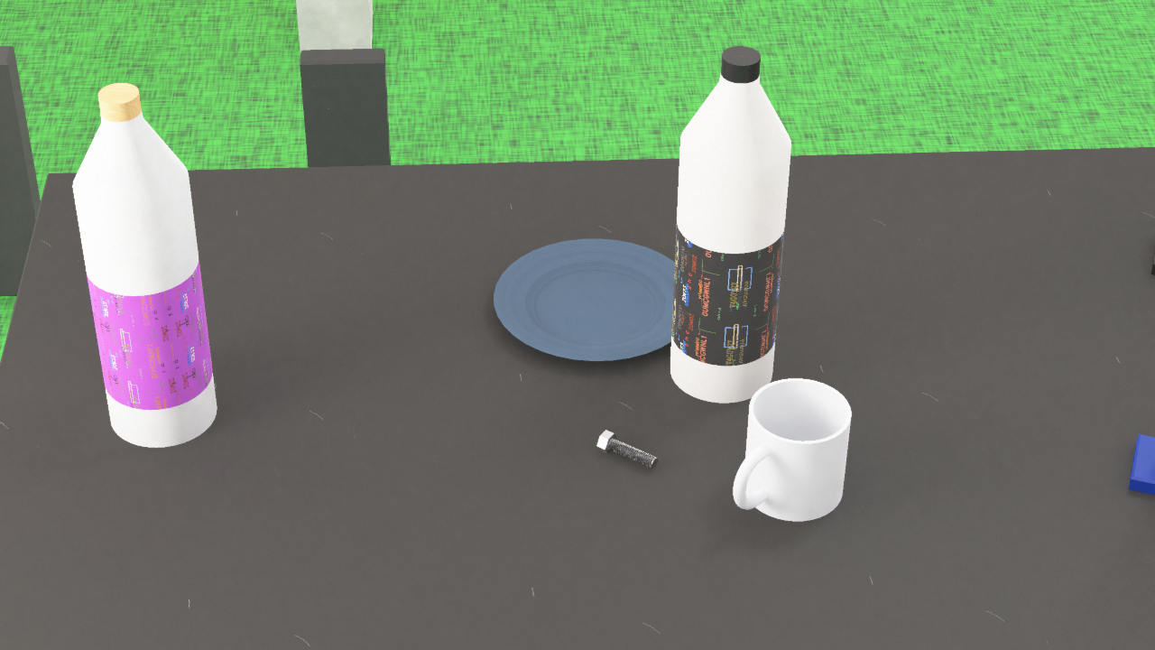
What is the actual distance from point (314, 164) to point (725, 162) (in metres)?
1.660

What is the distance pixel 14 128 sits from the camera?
3069mm

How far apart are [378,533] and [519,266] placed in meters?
0.354

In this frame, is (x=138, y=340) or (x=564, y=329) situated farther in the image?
(x=564, y=329)

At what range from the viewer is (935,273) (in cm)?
195.3

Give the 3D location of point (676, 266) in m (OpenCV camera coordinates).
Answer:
(0.081, -0.048, 1.762)

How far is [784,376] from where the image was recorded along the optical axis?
72.18 inches

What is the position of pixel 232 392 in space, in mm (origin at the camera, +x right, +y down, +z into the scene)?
(-292, 57, 1810)

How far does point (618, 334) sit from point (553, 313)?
6.4 centimetres

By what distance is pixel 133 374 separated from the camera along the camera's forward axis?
67.17 inches

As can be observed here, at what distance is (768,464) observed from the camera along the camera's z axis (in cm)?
166.4

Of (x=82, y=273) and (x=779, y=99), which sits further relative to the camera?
(x=779, y=99)

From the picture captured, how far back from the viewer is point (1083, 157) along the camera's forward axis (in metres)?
2.110

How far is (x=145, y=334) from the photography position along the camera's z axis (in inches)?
66.18

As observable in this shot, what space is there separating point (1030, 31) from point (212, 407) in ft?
8.219

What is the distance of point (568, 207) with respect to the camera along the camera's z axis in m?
2.033

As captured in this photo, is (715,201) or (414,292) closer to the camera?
(715,201)
